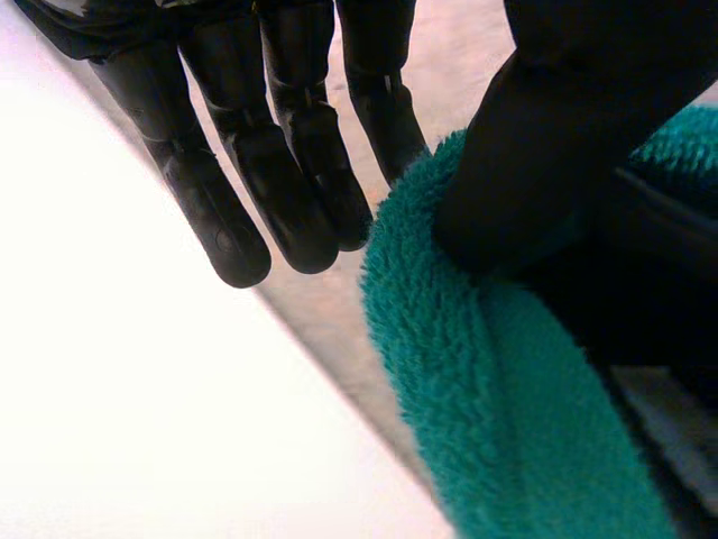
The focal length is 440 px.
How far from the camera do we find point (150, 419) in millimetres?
601

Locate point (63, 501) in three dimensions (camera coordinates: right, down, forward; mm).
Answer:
(-410, 315, 604)

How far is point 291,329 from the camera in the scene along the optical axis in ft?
2.026

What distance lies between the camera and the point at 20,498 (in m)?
0.605

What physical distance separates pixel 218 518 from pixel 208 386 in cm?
17.1

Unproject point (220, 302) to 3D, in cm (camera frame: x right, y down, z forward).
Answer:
(-19.2, 4.0, 60.5)

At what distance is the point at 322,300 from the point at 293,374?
10.7 cm

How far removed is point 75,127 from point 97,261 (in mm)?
203

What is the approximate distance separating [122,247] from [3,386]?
0.840ft

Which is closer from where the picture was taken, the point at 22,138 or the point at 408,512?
the point at 408,512

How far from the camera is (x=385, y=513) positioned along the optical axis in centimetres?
53.5

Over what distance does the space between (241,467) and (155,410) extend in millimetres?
145

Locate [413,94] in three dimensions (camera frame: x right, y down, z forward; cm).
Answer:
(7.1, -23.9, 58.9)

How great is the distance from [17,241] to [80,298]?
12.7 centimetres

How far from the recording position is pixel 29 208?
0.636 metres

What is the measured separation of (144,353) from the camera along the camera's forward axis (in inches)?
24.03

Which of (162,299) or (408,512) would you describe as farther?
(162,299)

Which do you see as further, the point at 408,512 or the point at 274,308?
the point at 274,308

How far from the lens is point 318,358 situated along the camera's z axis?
60.7cm

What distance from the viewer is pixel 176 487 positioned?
587 millimetres

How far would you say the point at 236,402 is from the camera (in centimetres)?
58.7
